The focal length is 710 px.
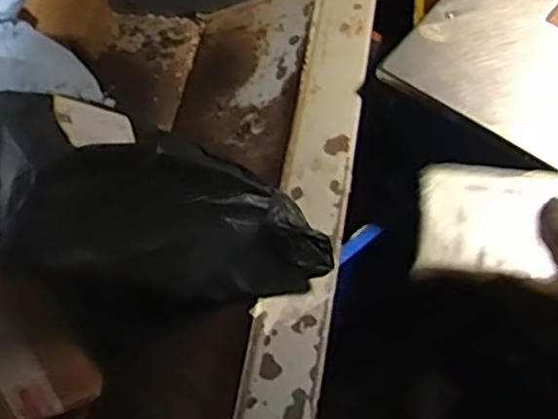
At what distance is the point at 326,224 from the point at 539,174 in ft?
0.717

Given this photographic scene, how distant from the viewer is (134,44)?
0.957 metres

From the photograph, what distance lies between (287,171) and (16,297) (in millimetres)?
281

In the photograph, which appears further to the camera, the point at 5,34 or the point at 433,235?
the point at 5,34

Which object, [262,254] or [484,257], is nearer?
[484,257]

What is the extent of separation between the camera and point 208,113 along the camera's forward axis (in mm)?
840

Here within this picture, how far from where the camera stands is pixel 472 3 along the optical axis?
751 mm

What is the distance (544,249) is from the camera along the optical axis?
0.552 metres

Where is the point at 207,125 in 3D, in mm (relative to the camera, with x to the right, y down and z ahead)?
(-83, -98, 833)

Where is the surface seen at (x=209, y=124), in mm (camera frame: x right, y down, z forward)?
(-80, -99, 831)

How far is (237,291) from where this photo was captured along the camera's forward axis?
0.661 m

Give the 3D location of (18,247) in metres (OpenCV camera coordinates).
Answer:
(-0.194, 0.027, 0.544)

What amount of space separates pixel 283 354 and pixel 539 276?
0.232 metres

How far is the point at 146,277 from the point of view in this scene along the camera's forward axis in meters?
0.636

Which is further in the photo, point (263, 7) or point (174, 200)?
point (263, 7)

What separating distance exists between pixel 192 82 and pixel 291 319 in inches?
14.82

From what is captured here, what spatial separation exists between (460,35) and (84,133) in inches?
15.57

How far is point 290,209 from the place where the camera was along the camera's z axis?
629 millimetres

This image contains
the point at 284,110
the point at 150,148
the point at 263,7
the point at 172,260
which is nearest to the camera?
the point at 150,148

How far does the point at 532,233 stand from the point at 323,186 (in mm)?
228

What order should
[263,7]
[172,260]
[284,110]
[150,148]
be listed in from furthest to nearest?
[263,7] > [284,110] > [172,260] > [150,148]

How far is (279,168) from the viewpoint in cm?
72.5

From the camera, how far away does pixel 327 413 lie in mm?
1503
